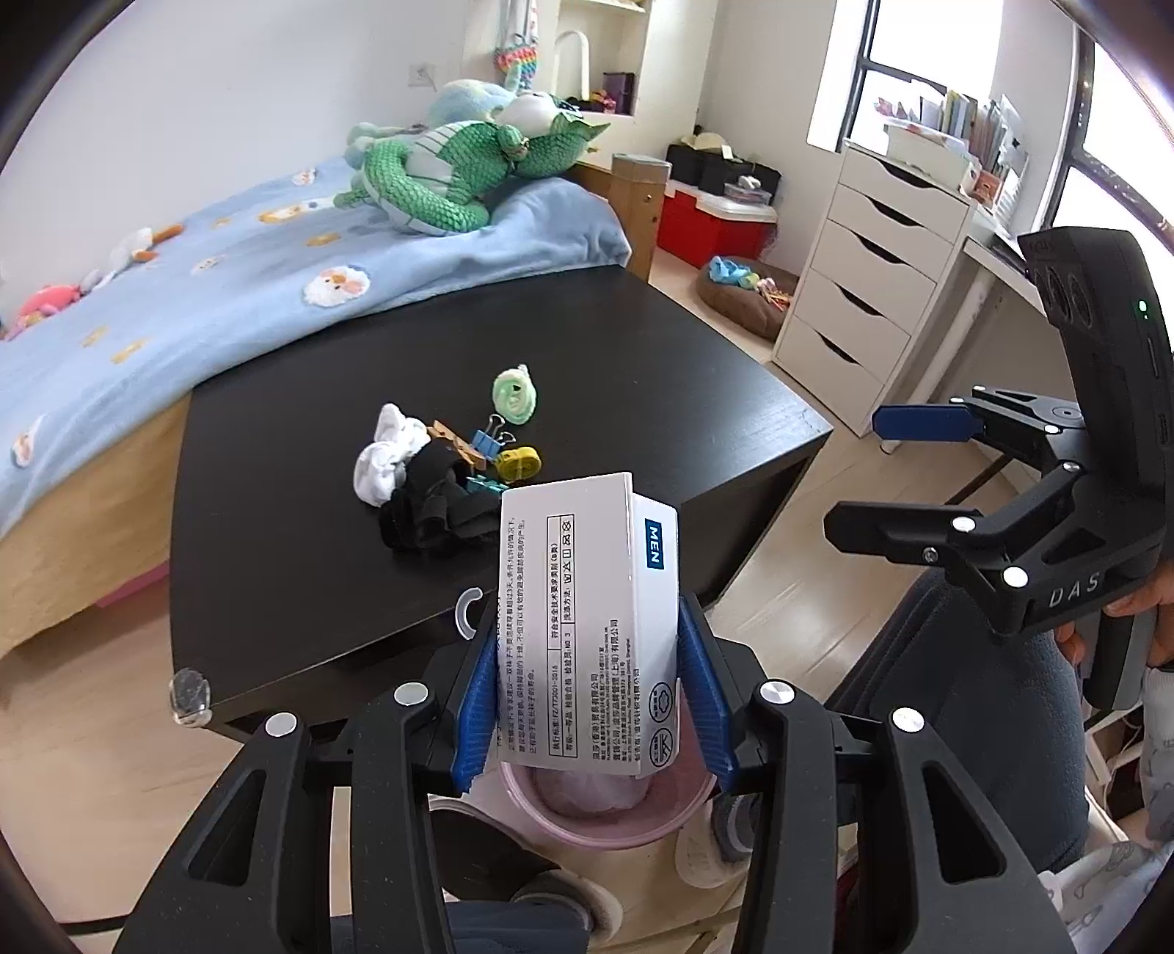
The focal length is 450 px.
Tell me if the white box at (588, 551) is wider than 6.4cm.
No
